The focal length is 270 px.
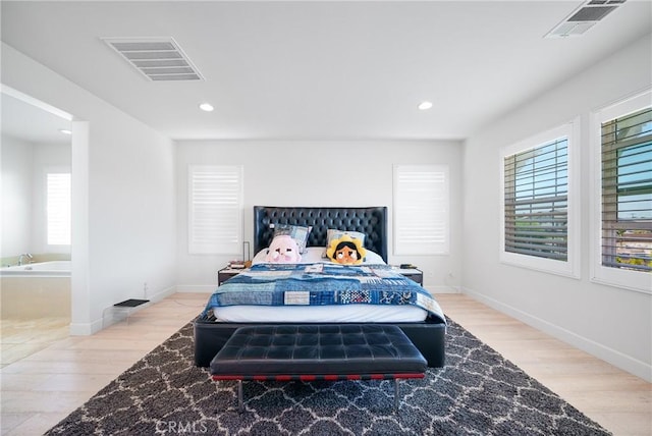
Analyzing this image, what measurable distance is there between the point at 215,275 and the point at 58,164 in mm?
3311

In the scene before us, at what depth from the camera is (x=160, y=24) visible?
5.99 ft

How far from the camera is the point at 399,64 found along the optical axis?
2.28 meters

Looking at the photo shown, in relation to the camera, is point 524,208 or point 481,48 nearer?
point 481,48

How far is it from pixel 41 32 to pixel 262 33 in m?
1.58

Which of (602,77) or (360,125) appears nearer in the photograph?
(602,77)

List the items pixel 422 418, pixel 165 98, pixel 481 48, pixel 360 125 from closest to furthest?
pixel 422 418 < pixel 481 48 < pixel 165 98 < pixel 360 125

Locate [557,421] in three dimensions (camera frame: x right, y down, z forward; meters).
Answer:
(1.41, 1.24, 1.63)

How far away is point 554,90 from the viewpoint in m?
2.78

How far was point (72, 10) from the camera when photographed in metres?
1.71

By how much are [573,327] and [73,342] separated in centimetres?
491

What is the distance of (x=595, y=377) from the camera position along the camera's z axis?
6.80 ft

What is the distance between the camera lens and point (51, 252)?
4.54m

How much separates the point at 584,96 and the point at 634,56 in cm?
41

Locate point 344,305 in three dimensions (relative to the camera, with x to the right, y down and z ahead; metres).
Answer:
(0.15, 0.69, 2.11)

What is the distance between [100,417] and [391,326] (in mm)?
1977

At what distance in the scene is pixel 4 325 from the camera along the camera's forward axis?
3.11 meters

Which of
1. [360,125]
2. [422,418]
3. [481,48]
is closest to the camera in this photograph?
[422,418]

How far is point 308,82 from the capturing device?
258cm

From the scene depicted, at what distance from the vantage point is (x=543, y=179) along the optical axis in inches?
117

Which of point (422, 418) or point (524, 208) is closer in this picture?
point (422, 418)

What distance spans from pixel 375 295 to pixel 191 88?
266cm

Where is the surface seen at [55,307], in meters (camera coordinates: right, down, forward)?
(-3.42, 1.13, 3.38)
